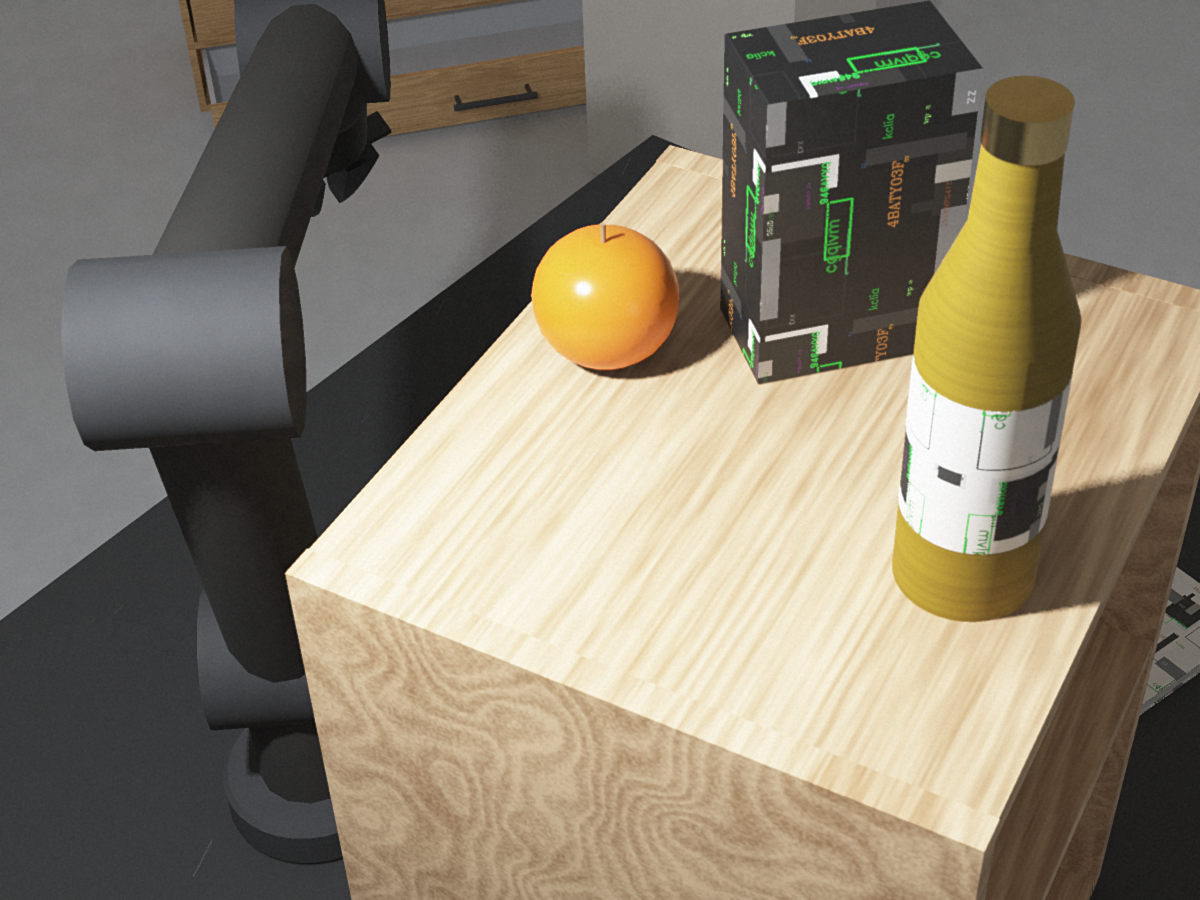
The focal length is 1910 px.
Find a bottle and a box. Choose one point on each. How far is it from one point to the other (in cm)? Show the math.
Bottle: at (991, 372), depth ≈ 69.7 cm
Box: at (841, 183), depth ≈ 83.4 cm
Difference in the image plane ≈ 9.5 cm
Depth difference = 83.4 - 69.7 = 13.7 cm
Total distance = √(difference in the image plane² + depth difference²) = √(9.5² + 13.7²) = 16.7 cm
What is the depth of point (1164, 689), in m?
1.362
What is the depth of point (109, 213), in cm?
291.5
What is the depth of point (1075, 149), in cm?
296.5
